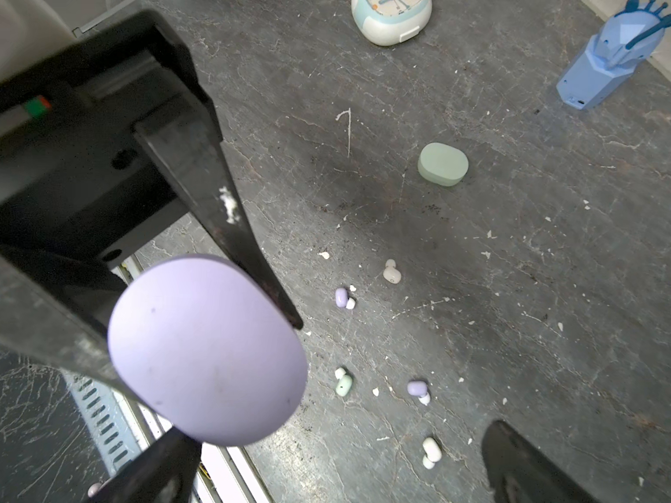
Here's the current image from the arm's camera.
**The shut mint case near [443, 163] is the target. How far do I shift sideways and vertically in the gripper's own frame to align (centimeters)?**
right by 12.4 and up by 2.9

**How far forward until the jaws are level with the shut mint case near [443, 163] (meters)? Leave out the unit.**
0.311

